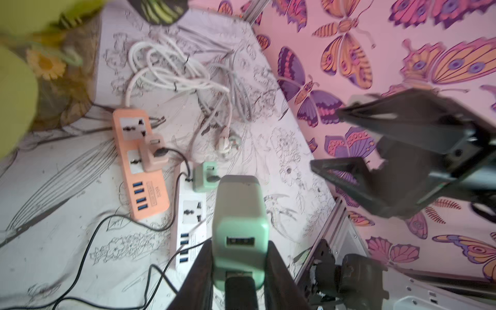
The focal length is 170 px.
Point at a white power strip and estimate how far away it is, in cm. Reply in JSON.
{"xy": [188, 233], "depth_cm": 27.3}
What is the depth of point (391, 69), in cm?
46.2
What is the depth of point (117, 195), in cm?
25.9
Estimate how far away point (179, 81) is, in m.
0.366
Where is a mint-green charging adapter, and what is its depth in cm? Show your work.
Pixel: (240, 224)
Endpoints: (212, 232), (268, 234)
Size in pixels = √((268 − 212)² + (234 − 232)²) = 56 px
True size ≈ 2.4 cm
Distance = focal length × true size / size in pixels = 170 × 2.4 / 56 = 7.3 cm
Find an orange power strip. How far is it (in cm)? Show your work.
Pixel: (145, 184)
Endpoints: (128, 108), (152, 215)
Size in pixels = √((152 − 128)² + (215 − 108)²) = 110 px
True size ≈ 15.9 cm
Distance = focal length × true size / size in pixels = 170 × 15.9 / 110 = 24.6 cm
